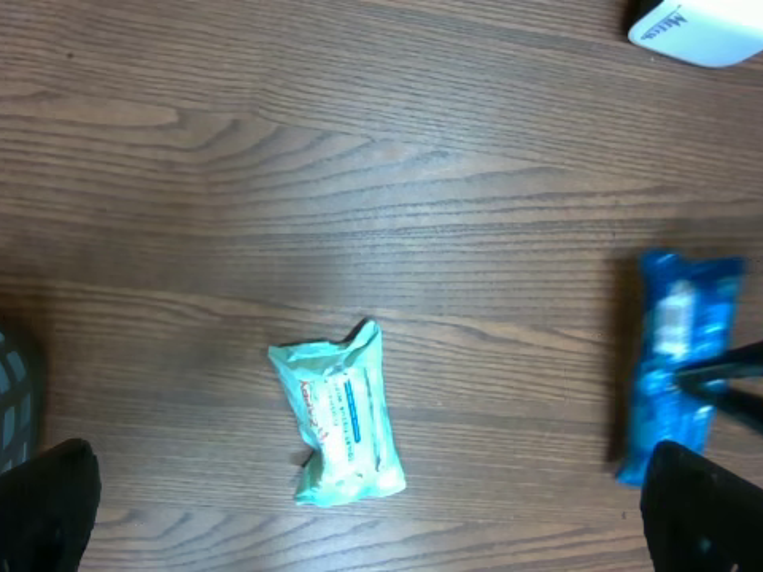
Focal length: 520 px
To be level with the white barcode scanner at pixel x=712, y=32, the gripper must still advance 31.0cm.
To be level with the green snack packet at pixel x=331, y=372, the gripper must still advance 21.8cm.
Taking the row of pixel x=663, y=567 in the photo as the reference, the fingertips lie above it.
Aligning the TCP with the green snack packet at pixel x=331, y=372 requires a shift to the left.
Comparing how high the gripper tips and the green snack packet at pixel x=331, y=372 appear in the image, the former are lower.
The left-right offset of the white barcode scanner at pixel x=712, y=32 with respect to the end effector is 23.2cm right.
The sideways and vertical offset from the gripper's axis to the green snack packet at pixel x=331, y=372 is 2.2cm left and 13.3cm down.
